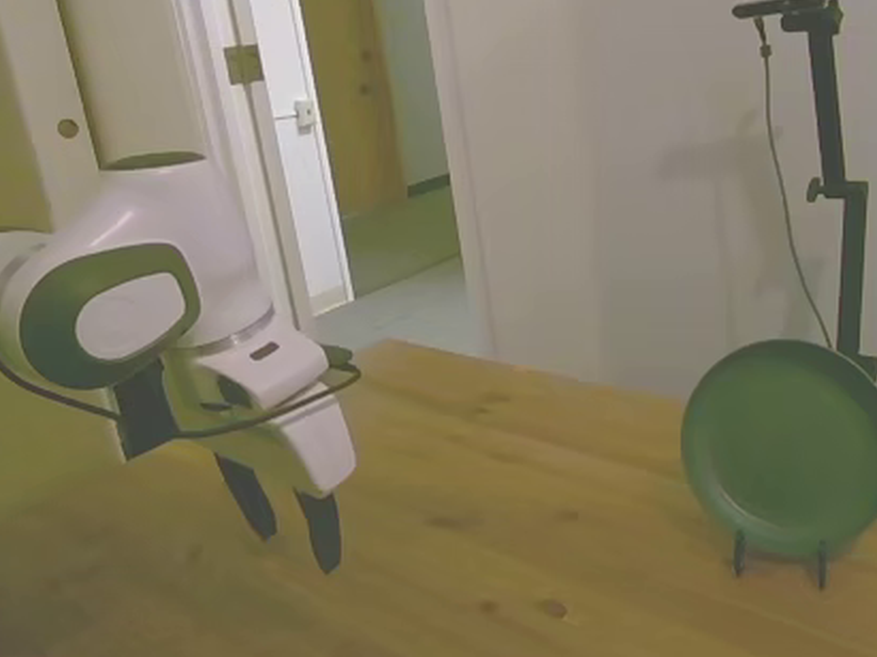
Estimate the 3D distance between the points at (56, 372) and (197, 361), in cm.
10.3
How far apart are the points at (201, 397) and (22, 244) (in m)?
0.16
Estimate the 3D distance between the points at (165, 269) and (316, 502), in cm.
22.6
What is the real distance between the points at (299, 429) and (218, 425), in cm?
11.7
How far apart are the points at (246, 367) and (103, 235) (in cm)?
13.1
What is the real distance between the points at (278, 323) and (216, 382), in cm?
6.6
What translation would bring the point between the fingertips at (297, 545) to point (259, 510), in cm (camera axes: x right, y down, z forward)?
-3.7, -2.4, 1.6
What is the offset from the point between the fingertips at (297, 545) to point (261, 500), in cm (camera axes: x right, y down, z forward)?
-3.6, -3.3, 1.6
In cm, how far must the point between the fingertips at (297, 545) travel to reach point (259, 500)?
5.2
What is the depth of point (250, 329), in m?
0.61
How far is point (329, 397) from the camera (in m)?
0.61
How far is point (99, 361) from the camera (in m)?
0.52
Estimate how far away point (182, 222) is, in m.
0.57
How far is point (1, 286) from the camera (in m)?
0.53
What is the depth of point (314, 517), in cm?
65.6
